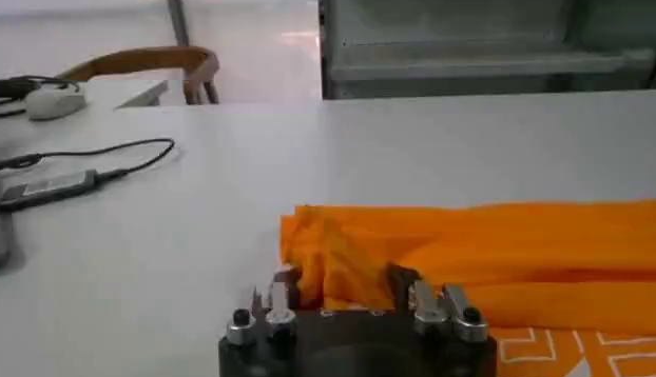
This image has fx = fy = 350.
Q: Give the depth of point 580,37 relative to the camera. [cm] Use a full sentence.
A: In this image, the depth of point 580,37 is roughly 127.9 centimetres.
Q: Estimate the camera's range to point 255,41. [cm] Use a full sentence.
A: The range from the camera to point 255,41 is 162.1 centimetres.
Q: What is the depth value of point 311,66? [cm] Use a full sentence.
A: From the viewpoint of this photo, point 311,66 is 164.8 centimetres away.
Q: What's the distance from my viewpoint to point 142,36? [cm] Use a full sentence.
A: The camera sees point 142,36 at a depth of 164.9 centimetres.
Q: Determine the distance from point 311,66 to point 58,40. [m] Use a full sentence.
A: Point 311,66 and point 58,40 are 1.237 metres apart.
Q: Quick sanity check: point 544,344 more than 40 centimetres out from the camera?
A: no
